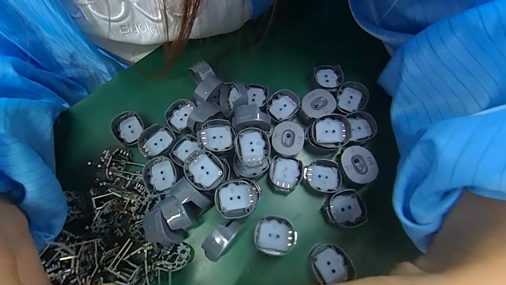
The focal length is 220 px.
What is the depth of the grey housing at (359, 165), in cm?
16.6
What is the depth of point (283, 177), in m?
0.17
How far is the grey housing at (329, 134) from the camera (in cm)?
16.9
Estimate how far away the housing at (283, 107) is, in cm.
18.9
